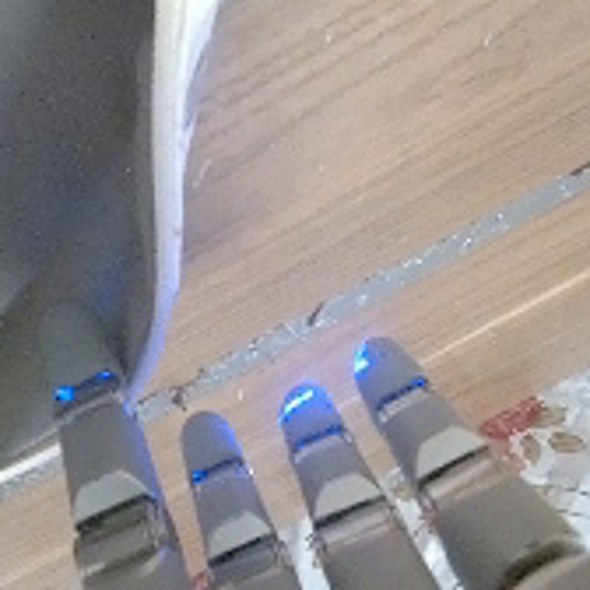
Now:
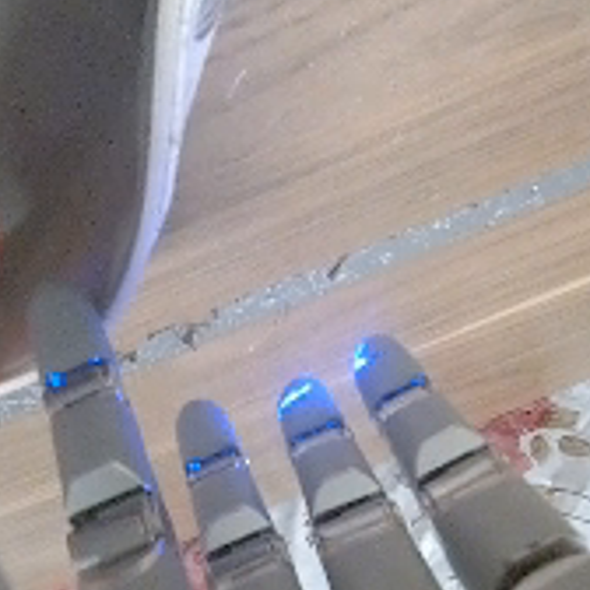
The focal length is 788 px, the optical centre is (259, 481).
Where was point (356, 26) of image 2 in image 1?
[311, 106]
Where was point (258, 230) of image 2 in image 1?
[235, 294]
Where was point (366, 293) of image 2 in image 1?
[348, 331]
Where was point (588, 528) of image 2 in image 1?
[585, 524]
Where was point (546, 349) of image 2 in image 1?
[531, 352]
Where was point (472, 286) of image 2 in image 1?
[449, 310]
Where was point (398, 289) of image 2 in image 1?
[379, 322]
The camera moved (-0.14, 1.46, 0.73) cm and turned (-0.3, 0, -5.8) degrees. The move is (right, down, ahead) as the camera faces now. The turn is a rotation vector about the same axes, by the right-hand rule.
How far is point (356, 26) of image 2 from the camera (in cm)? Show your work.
Match in image 1: (311, 106)
Lens distortion: small, but non-square pixels can throw off triangulation
Estimated depth ≈ 18.6 cm
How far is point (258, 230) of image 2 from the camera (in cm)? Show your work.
Match in image 1: (235, 294)
Lens distortion: small, but non-square pixels can throw off triangulation
Estimated depth ≈ 24.5 cm
